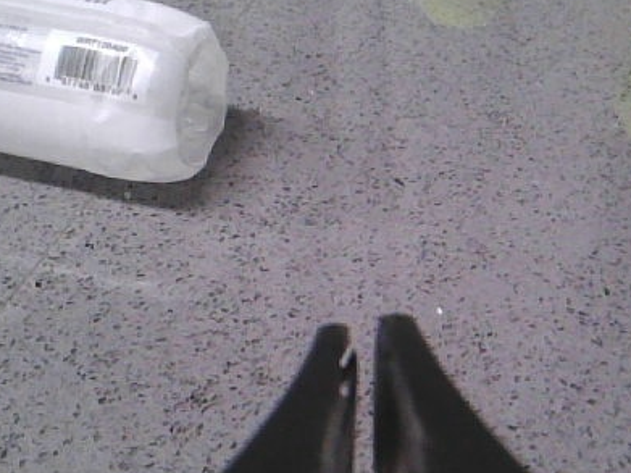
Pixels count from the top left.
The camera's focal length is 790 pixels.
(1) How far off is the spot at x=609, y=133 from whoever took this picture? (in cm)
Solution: 37.8
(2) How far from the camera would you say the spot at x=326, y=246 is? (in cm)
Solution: 32.7
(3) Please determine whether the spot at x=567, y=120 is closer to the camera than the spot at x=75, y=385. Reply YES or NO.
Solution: NO
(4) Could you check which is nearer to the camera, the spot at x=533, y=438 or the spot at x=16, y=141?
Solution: spot at x=533, y=438
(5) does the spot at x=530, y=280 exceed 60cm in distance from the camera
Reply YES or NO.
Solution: NO
